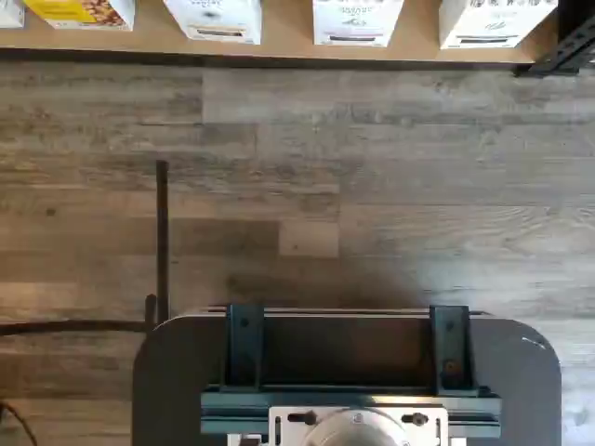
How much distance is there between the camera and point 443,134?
3.253 feet

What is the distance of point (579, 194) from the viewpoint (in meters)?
0.99

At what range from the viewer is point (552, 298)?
38.81 inches

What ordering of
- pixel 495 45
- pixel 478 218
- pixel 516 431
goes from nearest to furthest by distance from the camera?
pixel 516 431, pixel 495 45, pixel 478 218

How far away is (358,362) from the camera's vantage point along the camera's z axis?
2.163 feet

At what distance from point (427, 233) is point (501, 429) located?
1.319 feet

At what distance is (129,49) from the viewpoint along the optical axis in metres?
0.93

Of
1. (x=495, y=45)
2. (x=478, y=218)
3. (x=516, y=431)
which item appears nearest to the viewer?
(x=516, y=431)

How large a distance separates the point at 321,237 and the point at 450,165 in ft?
0.85

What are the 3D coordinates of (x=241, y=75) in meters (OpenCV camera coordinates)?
(-0.114, -0.280, 0.999)

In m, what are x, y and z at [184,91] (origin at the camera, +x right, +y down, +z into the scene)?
(-0.215, -0.252, 1.001)

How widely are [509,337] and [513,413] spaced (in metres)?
0.09

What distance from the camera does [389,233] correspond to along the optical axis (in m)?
0.99

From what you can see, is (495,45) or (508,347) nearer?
(508,347)

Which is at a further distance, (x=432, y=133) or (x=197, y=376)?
(x=432, y=133)

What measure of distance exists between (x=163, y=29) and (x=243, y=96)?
0.554 ft

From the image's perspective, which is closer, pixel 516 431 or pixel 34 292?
pixel 516 431

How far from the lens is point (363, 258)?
3.245 ft

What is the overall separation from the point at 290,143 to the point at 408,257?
0.29m

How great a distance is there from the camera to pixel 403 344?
65.9 cm

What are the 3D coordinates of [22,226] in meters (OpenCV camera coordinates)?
(-0.503, -0.012, 1.005)

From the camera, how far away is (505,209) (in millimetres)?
989

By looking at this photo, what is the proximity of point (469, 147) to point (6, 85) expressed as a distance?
83.3 centimetres
